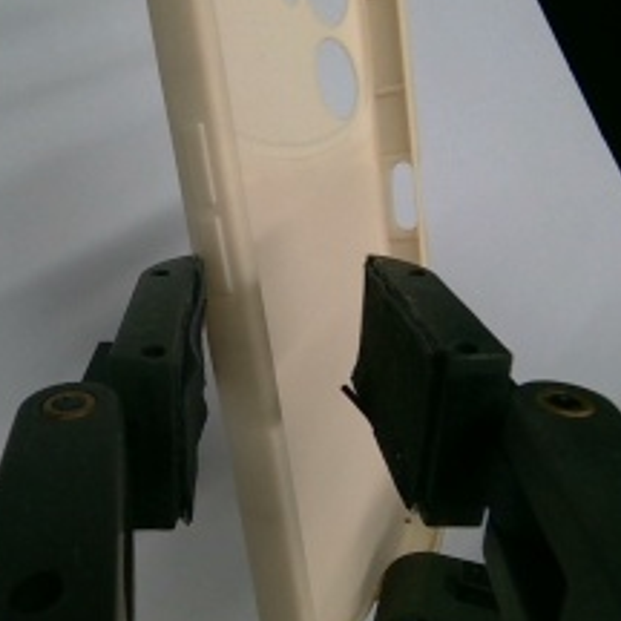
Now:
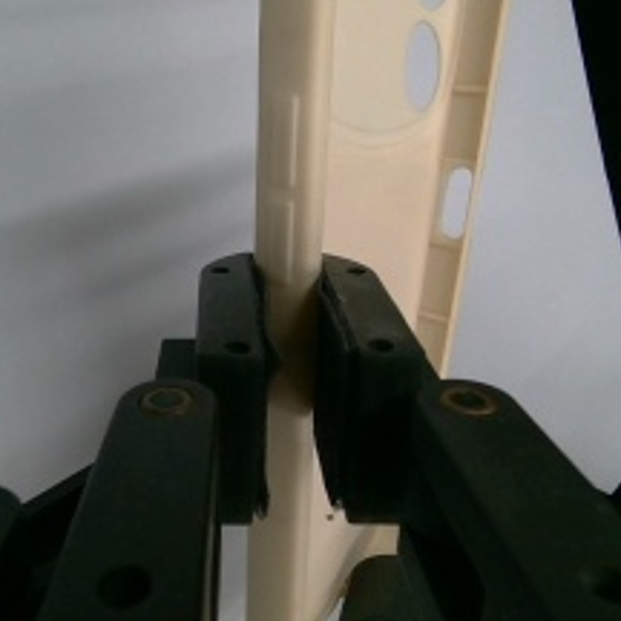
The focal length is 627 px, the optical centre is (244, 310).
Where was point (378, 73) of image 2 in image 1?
[302, 90]
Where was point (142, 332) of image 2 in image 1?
hidden
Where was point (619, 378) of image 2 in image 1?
out of view
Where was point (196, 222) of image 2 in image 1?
hidden
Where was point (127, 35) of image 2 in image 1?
[78, 105]
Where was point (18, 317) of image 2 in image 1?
[14, 385]
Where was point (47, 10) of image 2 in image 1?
out of view
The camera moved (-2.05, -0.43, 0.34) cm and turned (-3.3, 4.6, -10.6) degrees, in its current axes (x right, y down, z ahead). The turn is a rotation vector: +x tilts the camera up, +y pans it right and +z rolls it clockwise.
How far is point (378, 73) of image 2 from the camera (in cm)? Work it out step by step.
Match in image 1: (302, 90)
Lens distortion: small
With the camera's turn undone = (302, 90) rotated by (3.3, -4.6, 10.6) degrees = (296, 61)
Disparity in x = 296 − 378 = -82 px
Pixels from centre = 296 − 244 = 52 px
Depth = (focal length × move right − pixels from centre × move ahead) / disparity = (627 × (-2.05) − 52 × 0.34) / (-82) = (-1285.35 − 17.68) / (-82) = -1303.03 / (-82) = 15.9 cm
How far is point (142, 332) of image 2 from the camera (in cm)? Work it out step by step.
Match in image 1: hidden, so can't triangulate
Estimated depth ≈ 19.7 cm
